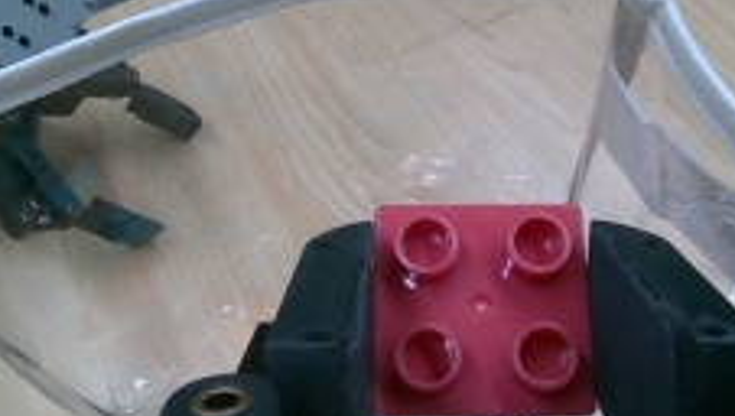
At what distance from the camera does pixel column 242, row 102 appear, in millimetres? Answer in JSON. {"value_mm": 454}
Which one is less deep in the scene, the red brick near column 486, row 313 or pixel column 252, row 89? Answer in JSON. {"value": "red brick near column 486, row 313"}
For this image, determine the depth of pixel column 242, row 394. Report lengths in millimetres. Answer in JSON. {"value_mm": 70}
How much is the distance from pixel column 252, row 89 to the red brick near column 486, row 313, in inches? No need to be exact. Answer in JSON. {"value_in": 15}
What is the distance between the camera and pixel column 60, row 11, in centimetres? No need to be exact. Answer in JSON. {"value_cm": 33}
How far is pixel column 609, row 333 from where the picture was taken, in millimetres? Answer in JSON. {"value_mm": 89}
